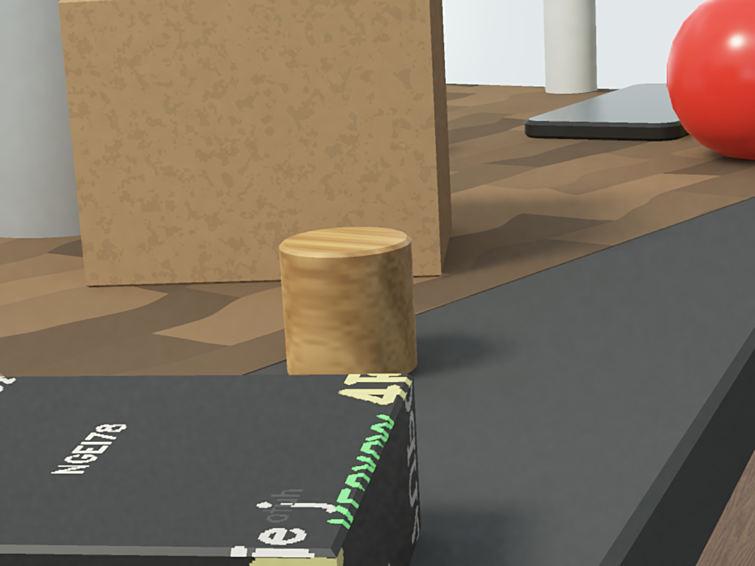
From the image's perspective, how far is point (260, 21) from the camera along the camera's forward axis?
42.4cm

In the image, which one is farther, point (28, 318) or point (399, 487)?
point (28, 318)

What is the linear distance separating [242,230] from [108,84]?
57 mm

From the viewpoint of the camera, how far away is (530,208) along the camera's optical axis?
0.533 metres

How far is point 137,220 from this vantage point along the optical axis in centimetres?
44.1

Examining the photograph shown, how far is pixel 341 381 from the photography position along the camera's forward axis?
0.246m

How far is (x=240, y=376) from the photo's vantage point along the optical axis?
251mm

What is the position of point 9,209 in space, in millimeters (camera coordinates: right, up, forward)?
(-128, 26, 528)

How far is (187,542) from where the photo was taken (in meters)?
0.184

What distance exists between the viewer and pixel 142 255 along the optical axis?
1.453 ft

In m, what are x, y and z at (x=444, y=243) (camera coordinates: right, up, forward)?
(0.021, 0.012, 0.461)

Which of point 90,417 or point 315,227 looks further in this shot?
point 315,227

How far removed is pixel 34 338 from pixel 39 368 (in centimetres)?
3.0

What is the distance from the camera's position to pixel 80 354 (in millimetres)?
376

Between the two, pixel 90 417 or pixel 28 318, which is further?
pixel 28 318

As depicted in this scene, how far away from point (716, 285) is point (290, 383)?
19.7 centimetres

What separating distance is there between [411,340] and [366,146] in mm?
101
